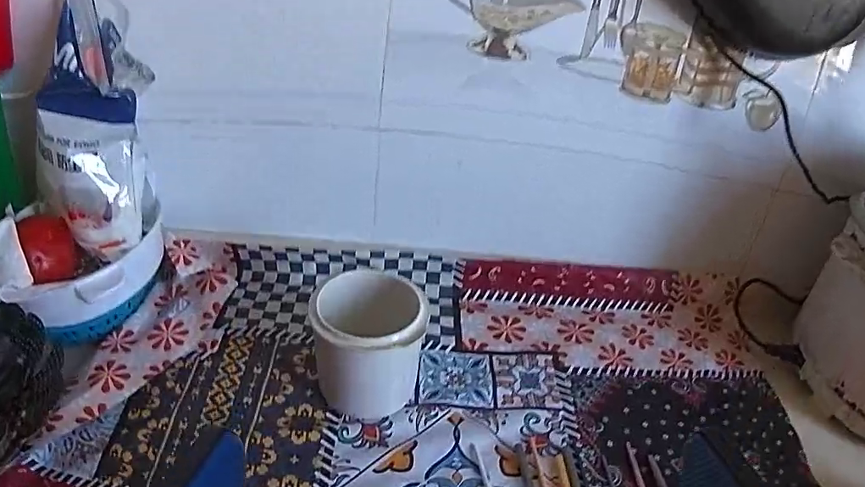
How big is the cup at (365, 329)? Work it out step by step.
Actual span ≈ 12.1 cm
Opposite edges: (348, 416), (378, 270)
Span in pixels = √((378 − 348)² + (416 − 270)²) = 149 px
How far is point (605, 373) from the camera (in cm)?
49.3
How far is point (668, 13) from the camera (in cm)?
40.2
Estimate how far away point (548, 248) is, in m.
0.553
